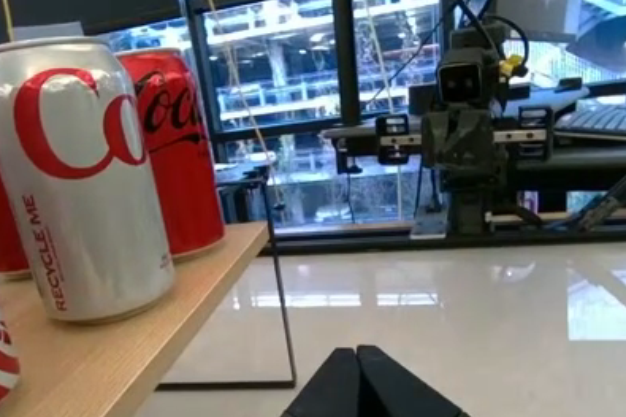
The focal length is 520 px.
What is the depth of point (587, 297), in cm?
52.7
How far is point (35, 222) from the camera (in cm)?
21.8
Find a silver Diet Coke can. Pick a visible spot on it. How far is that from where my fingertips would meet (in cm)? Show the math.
Where the fingertips would meet: at (339, 372), depth ≈ 11.0 cm
Silver Diet Coke can: at (56, 89), depth ≈ 20.0 cm
Forward = object depth − fingertip depth = 20.0 − 11.0 = 9.0 cm
Right of the fingertips ≈ -10.3 cm
Down from the fingertips ≈ -9.5 cm
Distance = √(forward² + right² + down²) = √(9.0² + (-10.3)² + (-9.5)²) = 16.7 cm
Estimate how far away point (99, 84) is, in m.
0.210
